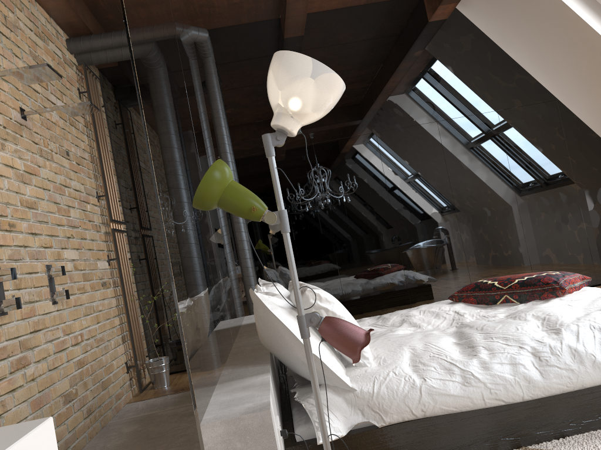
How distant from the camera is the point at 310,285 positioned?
269cm

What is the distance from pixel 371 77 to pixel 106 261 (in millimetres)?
3187

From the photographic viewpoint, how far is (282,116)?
5.46ft

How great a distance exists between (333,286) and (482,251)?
159 centimetres

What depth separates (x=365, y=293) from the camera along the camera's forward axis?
5.28m

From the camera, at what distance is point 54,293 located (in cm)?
318

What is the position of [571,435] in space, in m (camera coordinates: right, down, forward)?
(1.08, 0.84, 2.07)

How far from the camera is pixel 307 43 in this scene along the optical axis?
5413 millimetres

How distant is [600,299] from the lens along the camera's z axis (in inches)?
107

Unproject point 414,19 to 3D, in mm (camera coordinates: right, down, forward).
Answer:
(1200, -2179, 5498)

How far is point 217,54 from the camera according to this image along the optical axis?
5.35m

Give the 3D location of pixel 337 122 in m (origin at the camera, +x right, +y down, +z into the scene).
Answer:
(0.38, -1.06, 5.38)

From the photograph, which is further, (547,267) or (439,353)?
(547,267)

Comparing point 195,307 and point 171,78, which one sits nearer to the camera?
point 195,307

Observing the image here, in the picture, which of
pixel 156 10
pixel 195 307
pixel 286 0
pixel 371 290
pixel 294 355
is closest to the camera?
pixel 195 307

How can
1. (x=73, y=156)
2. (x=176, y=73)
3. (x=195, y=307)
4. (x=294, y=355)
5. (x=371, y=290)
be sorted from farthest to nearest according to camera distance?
1. (x=371, y=290)
2. (x=73, y=156)
3. (x=176, y=73)
4. (x=294, y=355)
5. (x=195, y=307)

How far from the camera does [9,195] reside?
9.40 ft

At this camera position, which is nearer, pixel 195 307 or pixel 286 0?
pixel 195 307

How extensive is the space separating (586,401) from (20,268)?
282 centimetres

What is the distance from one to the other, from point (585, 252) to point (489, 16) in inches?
104

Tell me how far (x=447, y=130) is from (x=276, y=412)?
168 inches

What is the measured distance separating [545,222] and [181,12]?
411cm

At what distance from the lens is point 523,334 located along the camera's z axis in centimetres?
226
